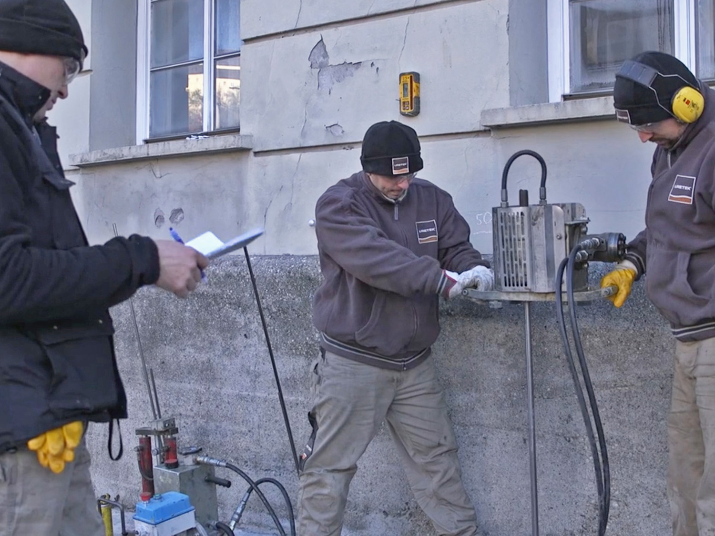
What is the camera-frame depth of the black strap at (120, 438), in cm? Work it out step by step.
Opposite edges: (115, 418), (115, 461)
Real size across the view ≈ 12.6 cm
Size in pixels = 461 - 418 = 43 px
Focal length ≈ 820 px
Depth = focal length · real size / size in pixels = 820 · 12.6 / 43 = 240.3 cm
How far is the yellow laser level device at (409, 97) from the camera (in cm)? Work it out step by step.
Opposite edges: (409, 71), (409, 116)
Real size across the view ≈ 22.0 cm
Size in pixels = 116 - 71 = 45 px
Depth = focal length · real size / size in pixels = 820 · 22.0 / 45 = 400.9 cm
